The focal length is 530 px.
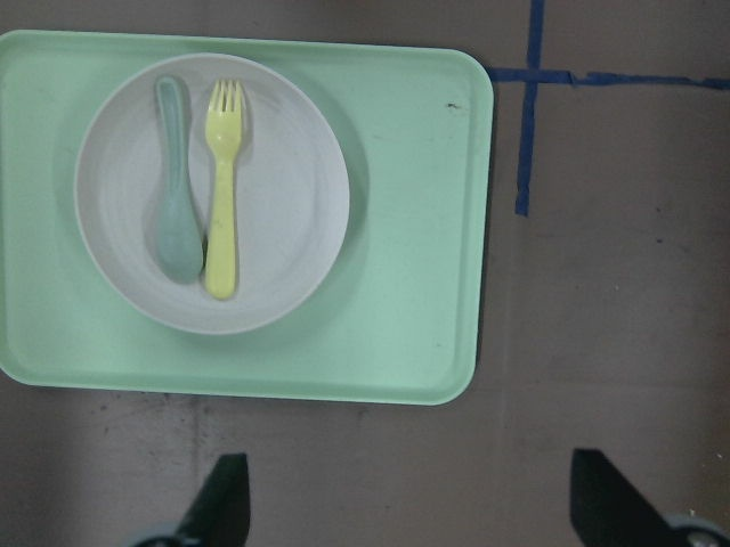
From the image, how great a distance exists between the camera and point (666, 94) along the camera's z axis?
0.395m

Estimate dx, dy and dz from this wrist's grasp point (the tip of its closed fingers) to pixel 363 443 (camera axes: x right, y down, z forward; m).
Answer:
(-0.018, 0.080, 0.264)

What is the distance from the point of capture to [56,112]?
1.303ft

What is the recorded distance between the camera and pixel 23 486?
0.427 metres

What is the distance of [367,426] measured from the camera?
42.2 cm

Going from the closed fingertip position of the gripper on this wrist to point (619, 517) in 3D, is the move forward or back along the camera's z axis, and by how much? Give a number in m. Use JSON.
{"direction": "back", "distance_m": 0.042}

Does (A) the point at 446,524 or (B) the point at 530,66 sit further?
(A) the point at 446,524

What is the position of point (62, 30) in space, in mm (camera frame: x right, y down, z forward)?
(-232, -180, 392)

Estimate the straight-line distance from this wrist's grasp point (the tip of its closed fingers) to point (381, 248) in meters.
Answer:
0.260

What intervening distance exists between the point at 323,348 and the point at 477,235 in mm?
149

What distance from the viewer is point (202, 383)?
416 mm

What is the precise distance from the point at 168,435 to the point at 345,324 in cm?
16.9

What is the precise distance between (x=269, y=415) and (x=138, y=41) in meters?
0.302

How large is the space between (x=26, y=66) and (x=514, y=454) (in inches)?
19.00

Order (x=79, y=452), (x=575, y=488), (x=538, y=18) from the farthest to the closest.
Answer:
1. (x=79, y=452)
2. (x=538, y=18)
3. (x=575, y=488)

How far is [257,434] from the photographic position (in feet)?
1.387

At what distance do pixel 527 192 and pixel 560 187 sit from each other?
25 millimetres

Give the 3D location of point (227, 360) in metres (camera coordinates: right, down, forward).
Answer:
(-0.113, 0.071, 0.414)

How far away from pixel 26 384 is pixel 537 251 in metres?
0.416

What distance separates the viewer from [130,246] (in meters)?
0.404

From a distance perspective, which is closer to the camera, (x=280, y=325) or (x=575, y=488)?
(x=575, y=488)

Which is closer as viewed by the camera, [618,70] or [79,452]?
[618,70]

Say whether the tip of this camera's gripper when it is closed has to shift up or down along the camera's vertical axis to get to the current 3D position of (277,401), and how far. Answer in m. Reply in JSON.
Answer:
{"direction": "down", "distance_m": 0.045}

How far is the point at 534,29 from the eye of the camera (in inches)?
15.40

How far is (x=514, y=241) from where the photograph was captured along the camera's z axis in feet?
1.334

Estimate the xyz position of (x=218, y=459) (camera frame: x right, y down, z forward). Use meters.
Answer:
(-0.124, 0.153, 0.425)

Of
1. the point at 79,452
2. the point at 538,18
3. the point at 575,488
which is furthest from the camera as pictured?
the point at 79,452
